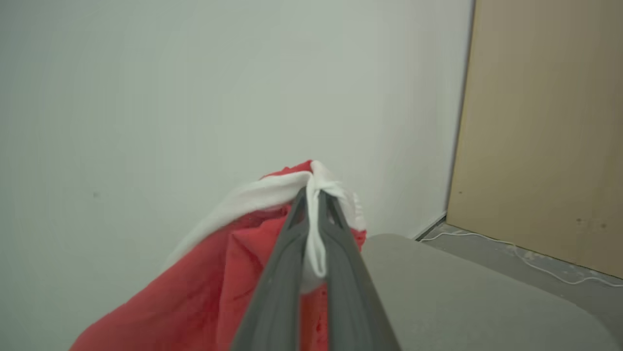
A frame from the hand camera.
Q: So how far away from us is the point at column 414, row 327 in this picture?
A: 37.6 cm
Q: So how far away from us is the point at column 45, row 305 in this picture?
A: 31.5 cm
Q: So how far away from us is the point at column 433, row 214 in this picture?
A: 124.0 cm
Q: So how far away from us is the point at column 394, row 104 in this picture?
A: 83.7 cm
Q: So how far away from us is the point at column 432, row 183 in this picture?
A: 117.0 cm
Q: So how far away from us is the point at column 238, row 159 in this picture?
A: 48.6 cm
